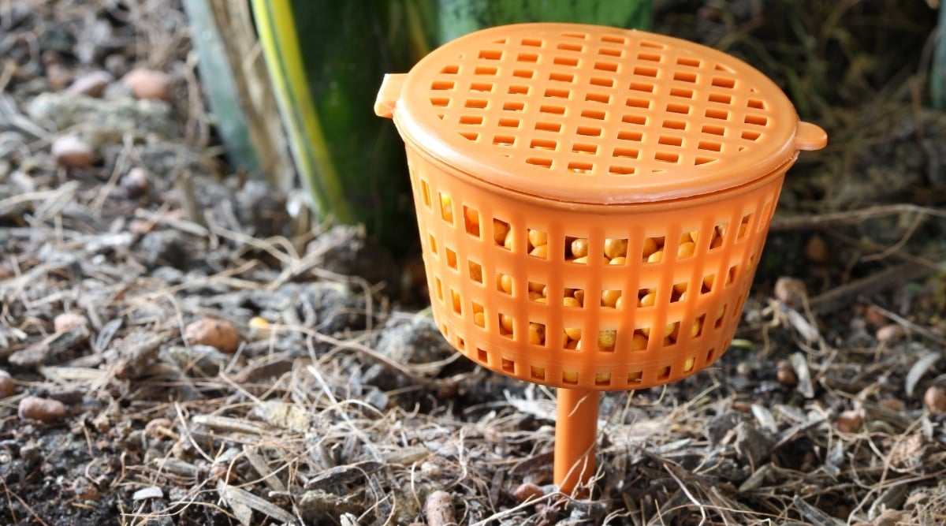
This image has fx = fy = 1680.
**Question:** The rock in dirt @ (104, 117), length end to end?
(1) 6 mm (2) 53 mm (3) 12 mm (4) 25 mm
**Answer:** 4

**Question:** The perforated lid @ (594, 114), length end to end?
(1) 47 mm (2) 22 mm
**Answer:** 1

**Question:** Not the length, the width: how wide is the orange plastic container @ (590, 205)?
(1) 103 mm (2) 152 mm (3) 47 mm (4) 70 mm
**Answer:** 3

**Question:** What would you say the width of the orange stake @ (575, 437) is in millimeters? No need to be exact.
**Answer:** 5 mm.

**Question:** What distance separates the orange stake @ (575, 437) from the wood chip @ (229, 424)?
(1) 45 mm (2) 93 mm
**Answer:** 1

